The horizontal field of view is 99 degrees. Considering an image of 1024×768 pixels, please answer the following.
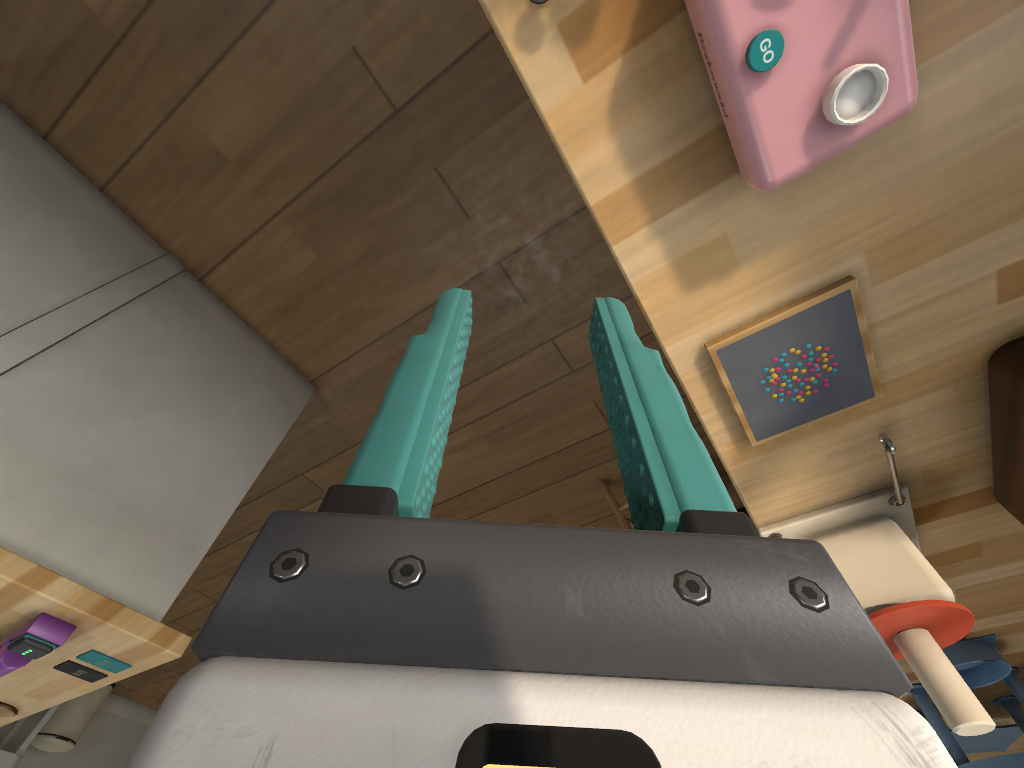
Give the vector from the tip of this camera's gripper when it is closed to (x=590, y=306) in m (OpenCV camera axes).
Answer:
(0.235, -0.213, 1.188)

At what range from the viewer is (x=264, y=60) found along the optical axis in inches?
40.14

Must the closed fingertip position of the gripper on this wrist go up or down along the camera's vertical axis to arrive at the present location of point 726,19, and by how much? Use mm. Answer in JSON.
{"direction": "up", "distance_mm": 181}

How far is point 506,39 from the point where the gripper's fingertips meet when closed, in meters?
0.240

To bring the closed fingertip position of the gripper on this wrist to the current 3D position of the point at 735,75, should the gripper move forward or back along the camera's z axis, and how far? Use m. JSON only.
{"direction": "forward", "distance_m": 0.099}

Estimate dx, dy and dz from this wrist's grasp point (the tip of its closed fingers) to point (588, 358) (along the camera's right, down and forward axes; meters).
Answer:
(0.248, -0.059, 1.296)

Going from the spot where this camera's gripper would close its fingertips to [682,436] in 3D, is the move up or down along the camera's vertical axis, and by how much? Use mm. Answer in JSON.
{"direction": "down", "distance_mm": 38}

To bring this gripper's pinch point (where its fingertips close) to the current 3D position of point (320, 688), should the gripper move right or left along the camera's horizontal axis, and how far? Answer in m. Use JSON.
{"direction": "left", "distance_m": 0.027}

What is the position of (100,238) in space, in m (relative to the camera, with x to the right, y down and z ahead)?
(-1.070, -0.378, 1.139)

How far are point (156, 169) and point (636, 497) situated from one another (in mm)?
1557

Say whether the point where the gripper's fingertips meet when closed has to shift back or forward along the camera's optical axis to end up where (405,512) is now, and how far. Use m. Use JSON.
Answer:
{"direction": "back", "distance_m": 0.086}

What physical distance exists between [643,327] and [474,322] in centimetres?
53.7

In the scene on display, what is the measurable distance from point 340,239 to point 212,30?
1.650ft

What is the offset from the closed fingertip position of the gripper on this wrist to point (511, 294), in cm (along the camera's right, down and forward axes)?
(-0.9, -24.7, 117.2)

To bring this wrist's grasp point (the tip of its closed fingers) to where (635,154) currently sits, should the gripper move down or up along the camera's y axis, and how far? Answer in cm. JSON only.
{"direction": "up", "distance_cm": 14.6}

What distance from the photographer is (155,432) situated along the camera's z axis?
1045mm

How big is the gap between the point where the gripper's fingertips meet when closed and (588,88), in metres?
0.234

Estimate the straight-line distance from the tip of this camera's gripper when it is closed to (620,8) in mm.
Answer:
252

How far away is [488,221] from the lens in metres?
1.215

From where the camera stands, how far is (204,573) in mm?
2272
